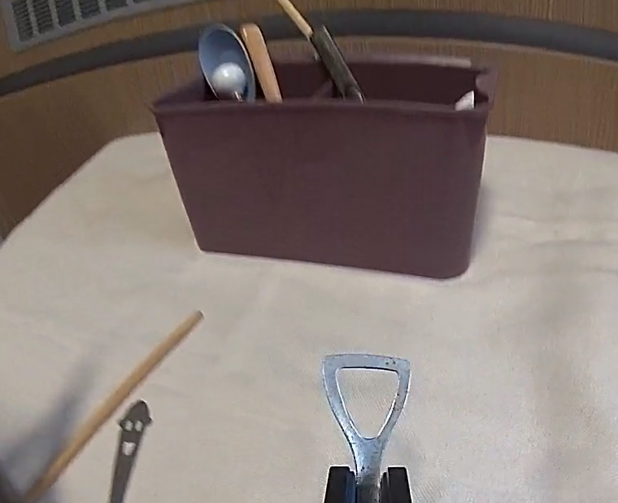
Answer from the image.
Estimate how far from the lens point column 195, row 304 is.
28.7cm.

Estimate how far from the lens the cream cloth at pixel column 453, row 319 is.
25.0cm.

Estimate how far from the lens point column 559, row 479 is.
16.4cm.

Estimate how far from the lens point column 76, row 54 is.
51.1cm.

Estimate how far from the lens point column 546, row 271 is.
26.6cm.

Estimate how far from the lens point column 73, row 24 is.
48.4cm.

